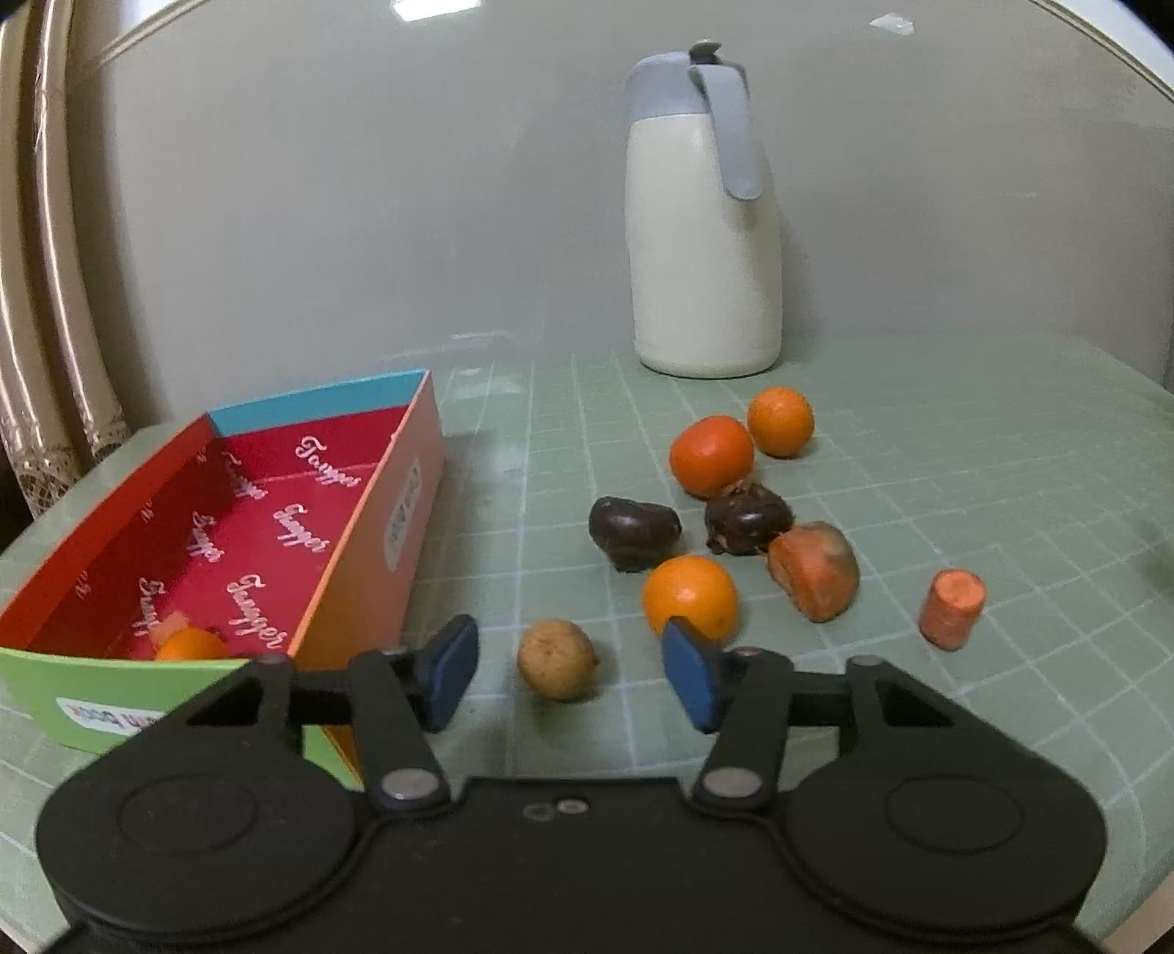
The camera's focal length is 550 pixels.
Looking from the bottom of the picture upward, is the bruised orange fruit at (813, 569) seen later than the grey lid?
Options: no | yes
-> no
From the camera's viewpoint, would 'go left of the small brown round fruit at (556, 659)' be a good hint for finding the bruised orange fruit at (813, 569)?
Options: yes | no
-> no
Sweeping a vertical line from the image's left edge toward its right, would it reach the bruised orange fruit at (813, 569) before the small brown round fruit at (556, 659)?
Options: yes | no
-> no
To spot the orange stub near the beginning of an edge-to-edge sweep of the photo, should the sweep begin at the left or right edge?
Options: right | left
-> right
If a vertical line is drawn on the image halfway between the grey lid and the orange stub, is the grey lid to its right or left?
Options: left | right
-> left
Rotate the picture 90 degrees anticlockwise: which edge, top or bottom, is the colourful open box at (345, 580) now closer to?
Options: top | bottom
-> bottom
